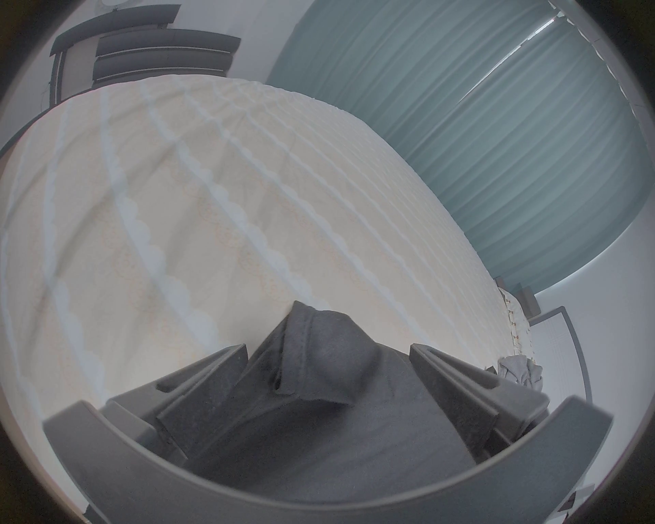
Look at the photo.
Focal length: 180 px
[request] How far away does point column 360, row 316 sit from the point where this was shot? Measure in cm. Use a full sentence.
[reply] From the lens, point column 360, row 316 is about 17.0 centimetres away.
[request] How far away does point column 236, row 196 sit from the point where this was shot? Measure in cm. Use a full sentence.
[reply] From the lens, point column 236, row 196 is about 15.5 centimetres away.
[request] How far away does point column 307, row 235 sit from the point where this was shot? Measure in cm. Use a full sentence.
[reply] From the lens, point column 307, row 235 is about 18.4 centimetres away.
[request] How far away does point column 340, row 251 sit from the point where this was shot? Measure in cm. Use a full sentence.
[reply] From the lens, point column 340, row 251 is about 20.0 centimetres away.
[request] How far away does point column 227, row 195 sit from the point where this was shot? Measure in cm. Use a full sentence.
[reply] From the lens, point column 227, row 195 is about 15.0 centimetres away.
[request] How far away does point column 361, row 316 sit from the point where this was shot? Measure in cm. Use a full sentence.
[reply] From the lens, point column 361, row 316 is about 17.0 centimetres away.
